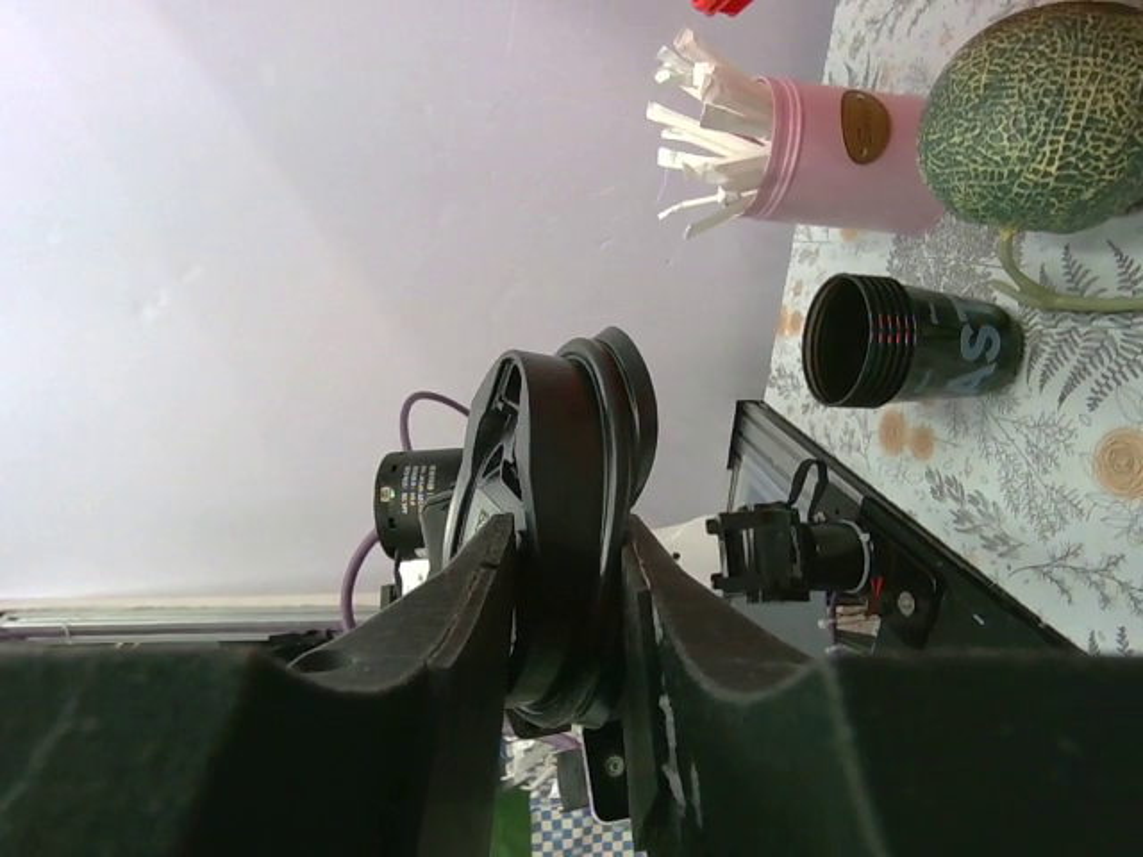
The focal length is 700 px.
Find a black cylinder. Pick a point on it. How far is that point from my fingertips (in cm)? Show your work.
Where the fingertips would meet: pixel (565, 526), depth: about 14.9 cm
Black cylinder: pixel (883, 340), depth: about 42.7 cm
Forward = object depth - fingertip depth = 42.7 - 14.9 = 27.8 cm
Right of the fingertips: about 19.1 cm
Down from the fingertips: about -7.8 cm
Straight-line distance = sqrt(forward^2 + right^2 + down^2) = sqrt(27.8^2 + 19.1^2 + (-7.8)^2) = 34.6 cm
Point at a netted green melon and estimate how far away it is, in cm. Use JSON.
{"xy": [1029, 143], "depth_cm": 33.6}
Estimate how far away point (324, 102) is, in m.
0.73
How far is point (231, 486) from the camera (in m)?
0.87
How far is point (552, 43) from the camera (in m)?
0.74
